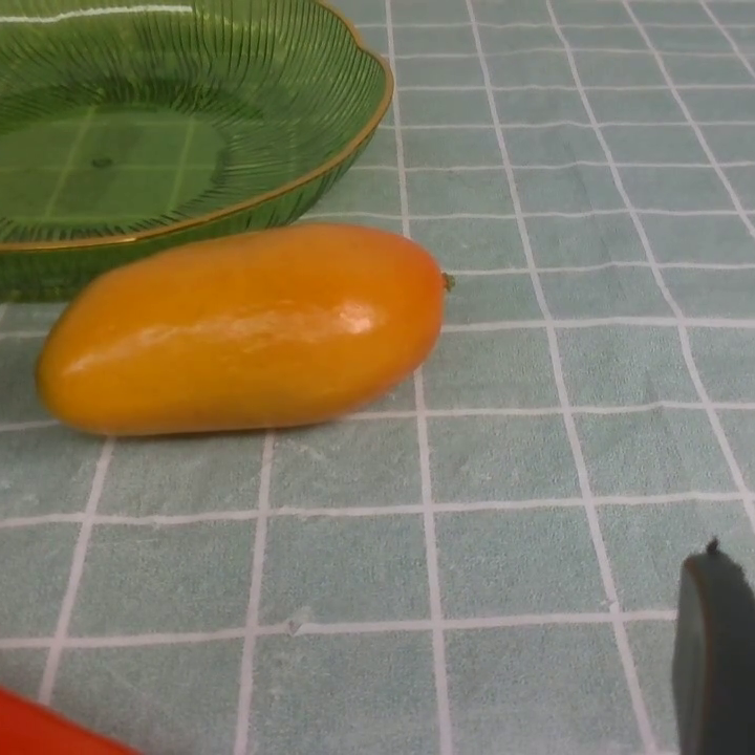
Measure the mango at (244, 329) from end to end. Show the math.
Actual span ≈ 11.3 cm
Edge pixels: (44, 345), (443, 314)
Span in pixels = sqrt((443 - 44)^2 + (345 - 314)^2) = 400 px
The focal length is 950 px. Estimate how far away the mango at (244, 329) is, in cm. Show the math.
Depth = focal length * actual span / span in pixels = 950 * 11.3 / 400 = 26.8 cm
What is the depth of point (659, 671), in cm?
23.9
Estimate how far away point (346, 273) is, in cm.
27.0
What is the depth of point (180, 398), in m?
0.264
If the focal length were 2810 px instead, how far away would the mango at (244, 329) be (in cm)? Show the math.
Depth = focal length * actual span / span in pixels = 2810 * 11.3 / 400 = 79.4 cm
